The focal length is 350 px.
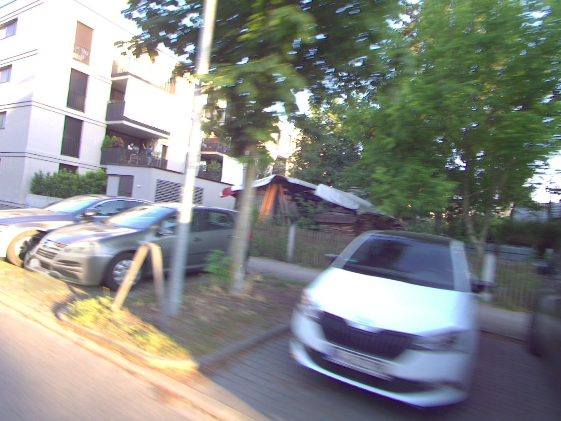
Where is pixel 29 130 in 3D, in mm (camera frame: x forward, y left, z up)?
(21023, 14472, 4445)

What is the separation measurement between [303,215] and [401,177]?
5.93m

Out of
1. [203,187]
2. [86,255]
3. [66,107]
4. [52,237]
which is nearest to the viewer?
[86,255]

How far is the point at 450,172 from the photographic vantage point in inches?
434

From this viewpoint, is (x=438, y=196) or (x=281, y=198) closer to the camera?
(x=438, y=196)

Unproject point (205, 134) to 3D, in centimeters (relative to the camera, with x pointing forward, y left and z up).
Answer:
(562, 118, 115)

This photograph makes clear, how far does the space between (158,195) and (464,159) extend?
11991mm

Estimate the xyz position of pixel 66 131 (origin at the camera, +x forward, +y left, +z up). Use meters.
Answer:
(22.80, 13.47, 4.80)

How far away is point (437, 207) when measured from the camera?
8.93 metres

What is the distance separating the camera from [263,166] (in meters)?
5.95

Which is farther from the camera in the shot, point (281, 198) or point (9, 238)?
point (281, 198)

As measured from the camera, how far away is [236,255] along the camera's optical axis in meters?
5.48

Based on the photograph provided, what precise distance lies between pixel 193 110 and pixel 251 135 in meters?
1.08

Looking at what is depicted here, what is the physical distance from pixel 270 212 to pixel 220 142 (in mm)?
8280

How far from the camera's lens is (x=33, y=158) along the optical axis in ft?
69.5

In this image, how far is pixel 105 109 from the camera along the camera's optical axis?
80.6 ft

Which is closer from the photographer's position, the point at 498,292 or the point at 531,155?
the point at 498,292

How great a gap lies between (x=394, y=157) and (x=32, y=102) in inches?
830

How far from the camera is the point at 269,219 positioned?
44.5 ft

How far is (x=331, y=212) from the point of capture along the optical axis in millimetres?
14149

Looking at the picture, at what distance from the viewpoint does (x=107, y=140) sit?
2435cm

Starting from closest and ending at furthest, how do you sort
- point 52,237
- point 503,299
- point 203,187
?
point 52,237 < point 503,299 < point 203,187

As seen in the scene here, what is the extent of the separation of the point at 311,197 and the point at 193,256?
33.4 ft
